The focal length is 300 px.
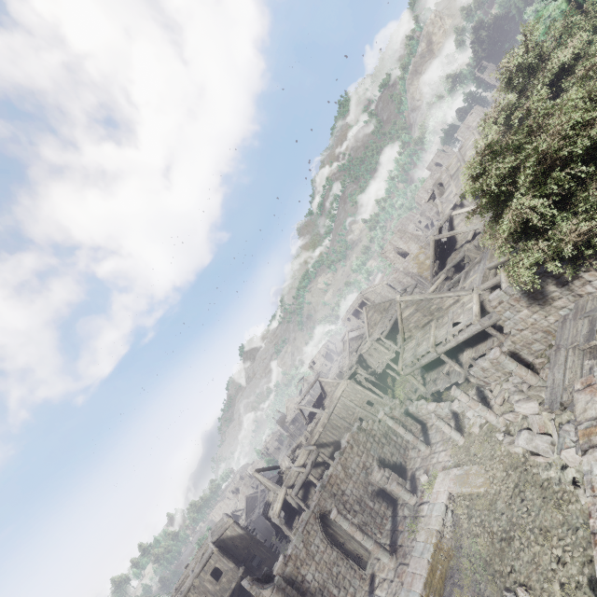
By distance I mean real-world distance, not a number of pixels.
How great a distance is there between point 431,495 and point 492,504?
486cm

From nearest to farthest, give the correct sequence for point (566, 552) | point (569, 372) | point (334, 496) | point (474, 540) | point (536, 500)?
1. point (569, 372)
2. point (566, 552)
3. point (536, 500)
4. point (474, 540)
5. point (334, 496)

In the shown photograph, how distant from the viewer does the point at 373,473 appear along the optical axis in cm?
2064

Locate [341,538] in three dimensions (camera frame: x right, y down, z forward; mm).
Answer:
(2722, 15075, 18734)

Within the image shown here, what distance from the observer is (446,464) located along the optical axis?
18094 mm

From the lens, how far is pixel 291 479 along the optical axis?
3058 centimetres

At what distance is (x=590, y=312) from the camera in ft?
32.6

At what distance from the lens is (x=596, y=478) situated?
3.55 meters

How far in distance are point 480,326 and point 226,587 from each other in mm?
28178

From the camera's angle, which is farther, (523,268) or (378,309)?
(378,309)

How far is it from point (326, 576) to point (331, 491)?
420cm

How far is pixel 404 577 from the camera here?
587 inches

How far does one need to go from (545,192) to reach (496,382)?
1103 cm

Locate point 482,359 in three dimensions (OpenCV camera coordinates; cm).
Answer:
(1042, 345, 1688)

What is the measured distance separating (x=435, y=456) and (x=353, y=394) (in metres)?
17.2

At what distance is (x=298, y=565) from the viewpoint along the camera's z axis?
17.2 meters

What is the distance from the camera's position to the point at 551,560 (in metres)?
9.54

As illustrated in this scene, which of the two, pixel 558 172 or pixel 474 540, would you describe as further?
pixel 474 540

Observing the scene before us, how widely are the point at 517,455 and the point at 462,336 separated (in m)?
7.66

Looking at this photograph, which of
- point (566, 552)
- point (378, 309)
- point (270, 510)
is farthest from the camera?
point (378, 309)

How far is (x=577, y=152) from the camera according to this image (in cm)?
992

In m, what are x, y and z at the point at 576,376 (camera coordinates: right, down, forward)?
(7.74, 2.16, 8.30)

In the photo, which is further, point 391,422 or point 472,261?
point 472,261
